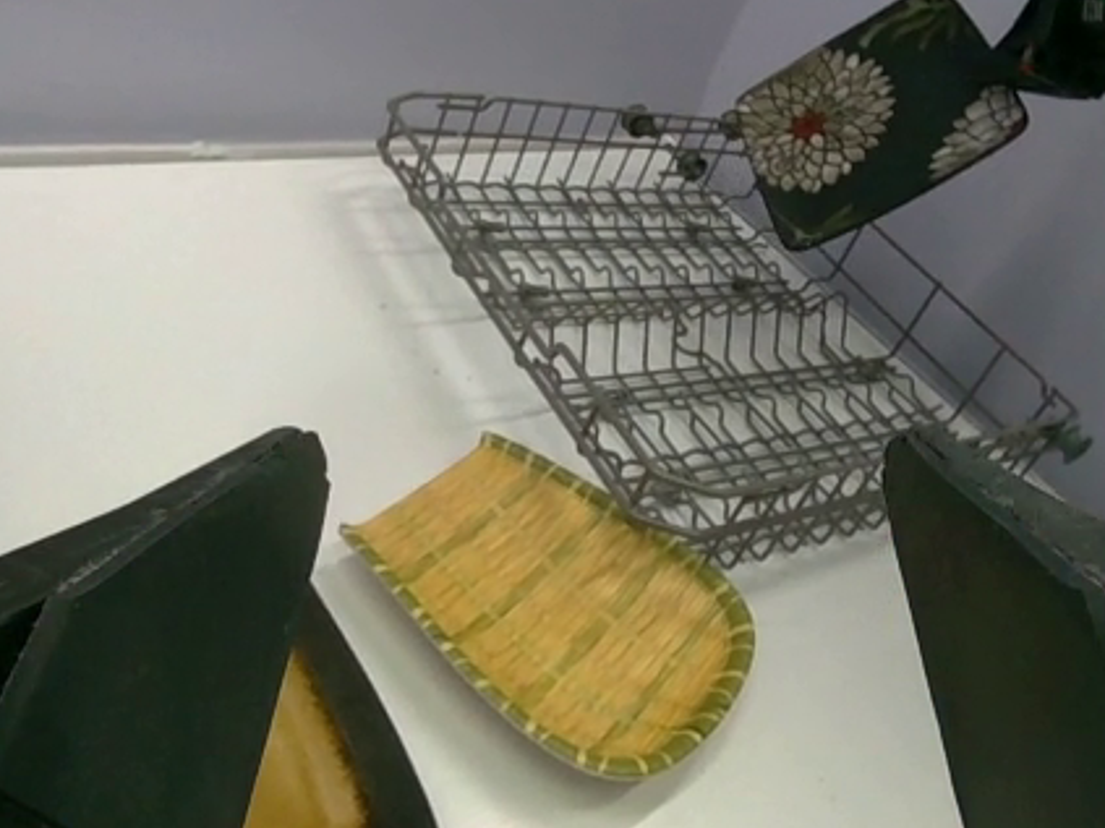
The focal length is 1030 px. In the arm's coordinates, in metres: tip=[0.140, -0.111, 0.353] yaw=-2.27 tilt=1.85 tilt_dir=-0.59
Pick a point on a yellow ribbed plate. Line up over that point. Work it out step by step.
Yellow ribbed plate: at (560, 604)
Going straight down, the gripper lands: below the image
Offset right in the image ≈ 0.084 m
Offset up in the image ≈ 0.272 m
Image right, in the arm's axes = (cos(yaw), sin(yaw)) = (cos(-2.27), sin(-2.27)) = (-0.644, -0.765)
Image up, in the arm's axes = (-sin(yaw), cos(yaw)) = (0.765, -0.644)
Move = offset right × image right + offset up × image up = 0.084 × (-0.644, -0.765) + 0.272 × (0.765, -0.644) = (0.154, -0.239) m
Target = tip + move = (0.140, -0.111) + (0.154, -0.239) = (0.294, -0.350) m
Length of the move = √(0.154² + (-0.239)²) = 0.284 m
Lined up before the move (within 0.02 m)? 0.284 ≥ 0.02, so no
